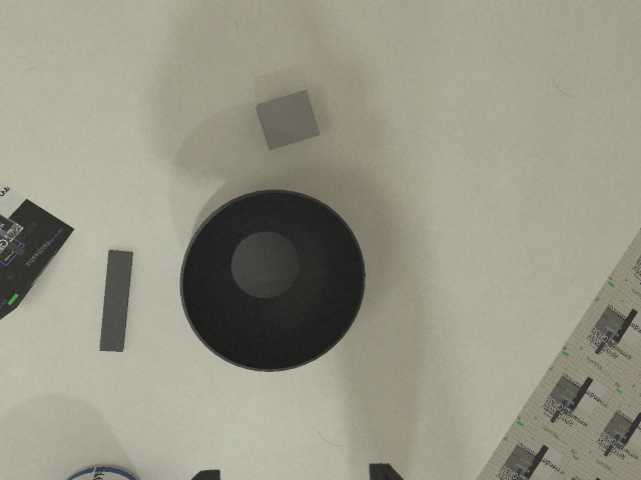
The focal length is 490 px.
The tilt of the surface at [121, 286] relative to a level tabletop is 0 degrees.
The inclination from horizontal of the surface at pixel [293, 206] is 59 degrees.
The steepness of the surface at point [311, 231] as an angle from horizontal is 46 degrees.
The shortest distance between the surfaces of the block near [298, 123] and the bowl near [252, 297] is 36 mm.
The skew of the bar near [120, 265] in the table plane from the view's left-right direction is 82 degrees.
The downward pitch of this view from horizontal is 75 degrees.
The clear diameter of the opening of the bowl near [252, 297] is 127 mm.
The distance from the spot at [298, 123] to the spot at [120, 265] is 176 mm.
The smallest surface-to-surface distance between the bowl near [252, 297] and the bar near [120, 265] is 53 mm.
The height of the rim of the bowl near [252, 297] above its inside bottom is 66 mm.
